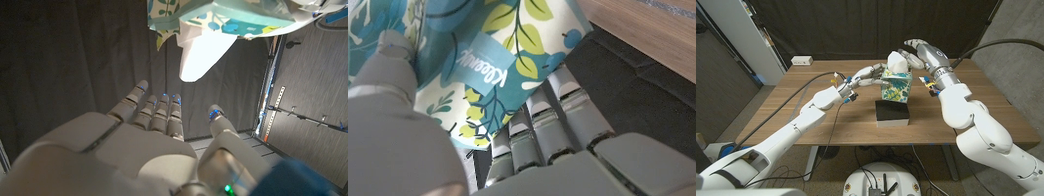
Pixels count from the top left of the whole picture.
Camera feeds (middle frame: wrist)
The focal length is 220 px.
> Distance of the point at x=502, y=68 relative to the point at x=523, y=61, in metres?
0.011 metres
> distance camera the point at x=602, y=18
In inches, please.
30.1 inches
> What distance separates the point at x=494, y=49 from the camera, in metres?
0.101 metres
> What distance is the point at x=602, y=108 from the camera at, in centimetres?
71.1 centimetres
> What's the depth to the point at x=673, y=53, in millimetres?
517 millimetres
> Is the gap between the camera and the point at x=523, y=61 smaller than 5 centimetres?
No
